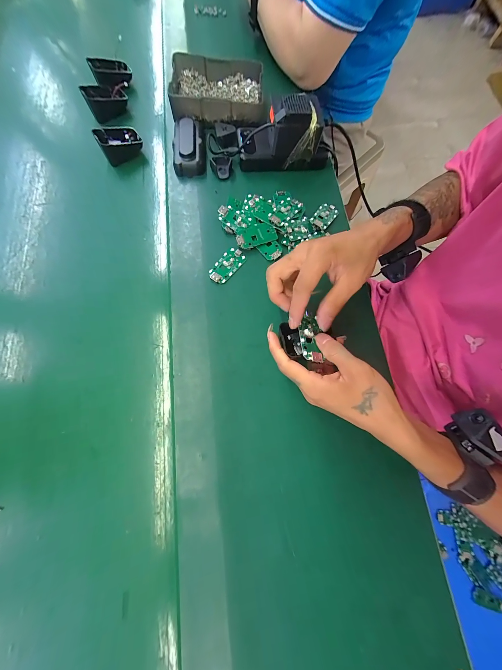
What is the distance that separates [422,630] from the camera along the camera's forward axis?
0.810 ft

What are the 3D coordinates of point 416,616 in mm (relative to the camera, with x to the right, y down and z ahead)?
(179, 305, 250)

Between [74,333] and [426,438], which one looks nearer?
[426,438]

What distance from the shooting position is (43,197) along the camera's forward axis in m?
0.383

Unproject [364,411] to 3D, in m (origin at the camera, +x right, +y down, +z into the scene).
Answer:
(0.109, 0.074, 0.222)

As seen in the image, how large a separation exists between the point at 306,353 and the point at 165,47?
28.93 inches

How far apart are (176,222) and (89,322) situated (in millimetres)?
264

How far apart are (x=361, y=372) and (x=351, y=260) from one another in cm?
11.5

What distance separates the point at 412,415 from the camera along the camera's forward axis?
0.380 metres

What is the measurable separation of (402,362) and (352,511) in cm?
23.1

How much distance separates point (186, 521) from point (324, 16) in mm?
779

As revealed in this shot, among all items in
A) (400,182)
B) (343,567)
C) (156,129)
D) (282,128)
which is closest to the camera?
(343,567)

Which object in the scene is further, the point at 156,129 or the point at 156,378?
the point at 156,129

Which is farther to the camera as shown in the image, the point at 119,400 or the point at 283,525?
the point at 119,400

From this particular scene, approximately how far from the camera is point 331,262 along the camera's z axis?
0.761ft

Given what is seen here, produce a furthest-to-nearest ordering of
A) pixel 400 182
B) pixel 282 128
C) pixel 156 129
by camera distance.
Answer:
1. pixel 400 182
2. pixel 156 129
3. pixel 282 128

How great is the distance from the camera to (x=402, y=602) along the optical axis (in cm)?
25.4

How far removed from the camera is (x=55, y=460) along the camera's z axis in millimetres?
398

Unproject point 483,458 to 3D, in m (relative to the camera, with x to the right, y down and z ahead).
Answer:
(0.237, 0.126, 0.235)

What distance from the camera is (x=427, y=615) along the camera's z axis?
24.9 centimetres

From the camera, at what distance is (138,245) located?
42.0 cm

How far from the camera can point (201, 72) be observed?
1.399 feet

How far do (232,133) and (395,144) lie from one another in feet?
5.430
